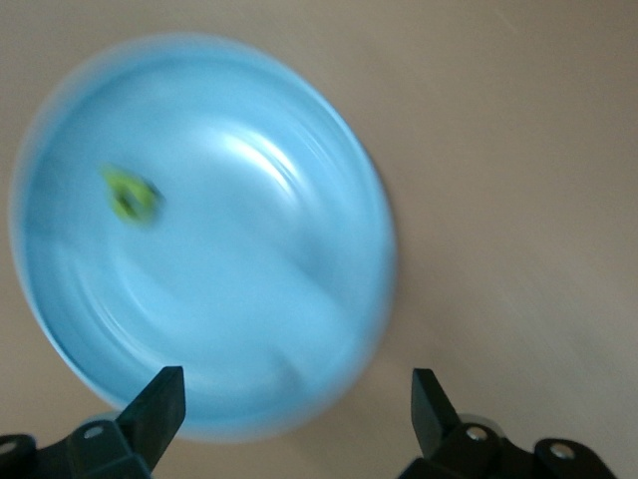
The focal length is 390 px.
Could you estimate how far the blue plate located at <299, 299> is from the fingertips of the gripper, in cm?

About 5.4 cm from the blue plate located at <299, 299>.

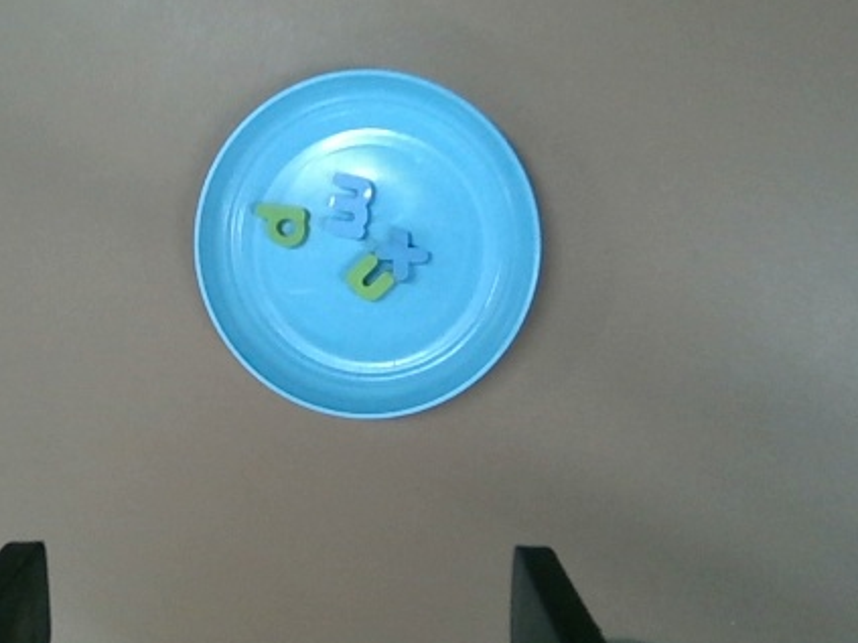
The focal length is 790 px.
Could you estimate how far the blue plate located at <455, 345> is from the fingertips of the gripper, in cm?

About 30.7 cm from the blue plate located at <455, 345>.

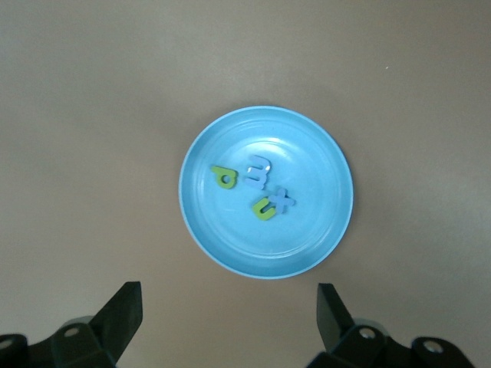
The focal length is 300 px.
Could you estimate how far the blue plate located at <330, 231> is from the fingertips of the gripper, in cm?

About 20.0 cm from the blue plate located at <330, 231>.

